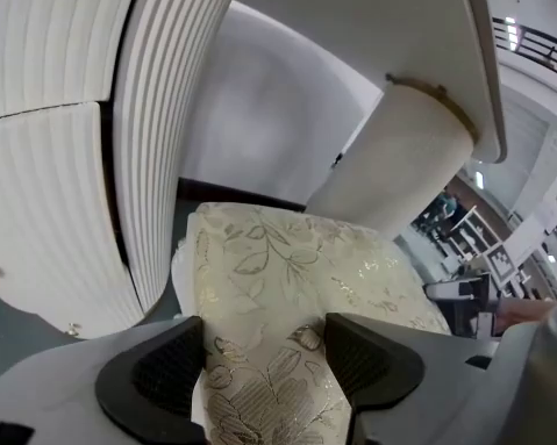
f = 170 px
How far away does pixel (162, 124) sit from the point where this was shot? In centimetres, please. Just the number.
17.4
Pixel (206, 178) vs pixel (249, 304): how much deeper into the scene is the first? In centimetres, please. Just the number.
63.8
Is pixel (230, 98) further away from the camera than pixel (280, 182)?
No.
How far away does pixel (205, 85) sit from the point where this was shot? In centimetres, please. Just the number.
45.3
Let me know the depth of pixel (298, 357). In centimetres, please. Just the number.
7.9
